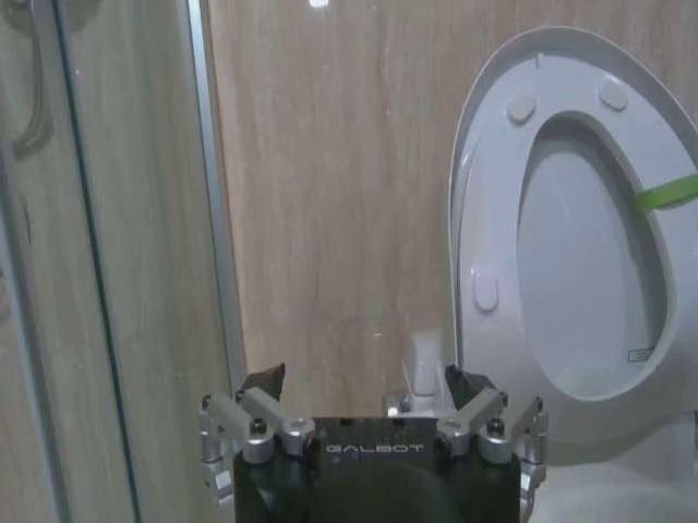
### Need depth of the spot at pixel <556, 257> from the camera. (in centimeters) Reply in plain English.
The spot at pixel <556, 257> lies at roughly 52 cm from the camera.

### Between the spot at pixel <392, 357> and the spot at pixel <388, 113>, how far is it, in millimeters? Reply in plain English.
A string stretched from the spot at pixel <388, 113> to the spot at pixel <392, 357> would measure 419 mm.

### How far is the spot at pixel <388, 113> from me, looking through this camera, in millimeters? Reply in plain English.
Measured from the camera, the spot at pixel <388, 113> is 781 mm away.

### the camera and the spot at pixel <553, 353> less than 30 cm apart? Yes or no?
no

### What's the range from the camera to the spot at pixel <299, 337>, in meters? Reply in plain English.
In camera coordinates, the spot at pixel <299, 337> has a depth of 0.83 m.

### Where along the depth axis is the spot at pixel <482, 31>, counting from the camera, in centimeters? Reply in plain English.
The spot at pixel <482, 31> appears at a camera distance of 77 cm.

